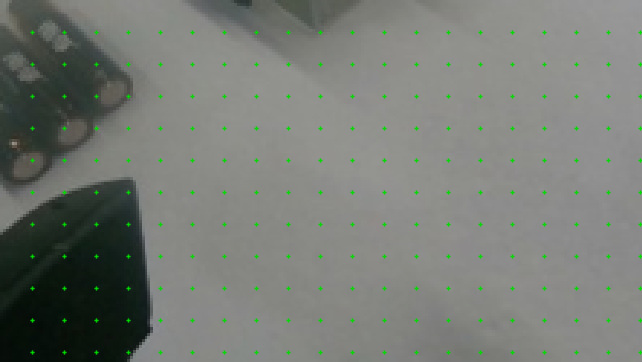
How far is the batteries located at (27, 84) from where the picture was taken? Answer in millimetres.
191 mm
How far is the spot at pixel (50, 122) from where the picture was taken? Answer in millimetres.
187 mm
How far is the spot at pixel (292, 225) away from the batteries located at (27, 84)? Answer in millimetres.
88 mm
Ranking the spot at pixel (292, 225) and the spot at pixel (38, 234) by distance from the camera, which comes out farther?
the spot at pixel (292, 225)
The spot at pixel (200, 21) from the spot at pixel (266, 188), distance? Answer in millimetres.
68 mm
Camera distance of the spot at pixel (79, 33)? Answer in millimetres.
201 mm
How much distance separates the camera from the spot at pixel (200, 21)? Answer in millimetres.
213 mm
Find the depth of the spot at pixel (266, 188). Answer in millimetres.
183 mm
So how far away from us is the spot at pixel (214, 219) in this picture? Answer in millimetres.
180 mm
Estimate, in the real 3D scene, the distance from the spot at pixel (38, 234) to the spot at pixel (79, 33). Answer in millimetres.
140 mm
